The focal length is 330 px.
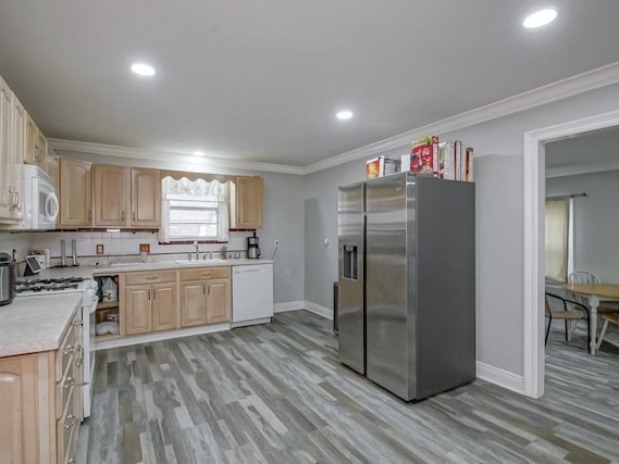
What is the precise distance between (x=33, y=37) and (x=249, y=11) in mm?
1320

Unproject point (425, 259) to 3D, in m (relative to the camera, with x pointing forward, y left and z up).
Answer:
(2.69, -0.95, -0.22)

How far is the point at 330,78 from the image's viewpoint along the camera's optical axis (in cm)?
242

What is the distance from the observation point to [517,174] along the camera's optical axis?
280 centimetres

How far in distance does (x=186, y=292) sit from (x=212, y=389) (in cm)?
170

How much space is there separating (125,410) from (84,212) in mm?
2461

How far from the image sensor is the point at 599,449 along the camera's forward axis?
6.78 ft

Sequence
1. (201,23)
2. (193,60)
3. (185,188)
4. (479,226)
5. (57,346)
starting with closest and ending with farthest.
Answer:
1. (57,346)
2. (201,23)
3. (193,60)
4. (479,226)
5. (185,188)

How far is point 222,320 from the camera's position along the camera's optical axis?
4533mm

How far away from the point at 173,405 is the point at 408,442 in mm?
1799

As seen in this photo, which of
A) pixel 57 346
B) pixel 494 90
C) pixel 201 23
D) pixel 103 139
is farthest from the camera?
pixel 103 139

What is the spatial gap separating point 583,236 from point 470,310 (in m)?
3.46

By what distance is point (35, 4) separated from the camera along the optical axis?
162cm

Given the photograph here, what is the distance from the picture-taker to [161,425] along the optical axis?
236 centimetres

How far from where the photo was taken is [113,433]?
2.26m

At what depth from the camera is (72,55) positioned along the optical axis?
2.10 meters

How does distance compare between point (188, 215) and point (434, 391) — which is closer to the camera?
point (434, 391)

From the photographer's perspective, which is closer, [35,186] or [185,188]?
[35,186]

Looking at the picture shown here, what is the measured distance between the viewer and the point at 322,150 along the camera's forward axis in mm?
4582

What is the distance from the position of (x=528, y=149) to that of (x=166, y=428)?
3.51 metres

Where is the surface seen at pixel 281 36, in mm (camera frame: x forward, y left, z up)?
(1889, 164, 1128)

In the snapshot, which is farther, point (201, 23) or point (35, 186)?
point (35, 186)

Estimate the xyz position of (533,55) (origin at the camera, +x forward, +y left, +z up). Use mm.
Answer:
(2088, -1427, 1123)
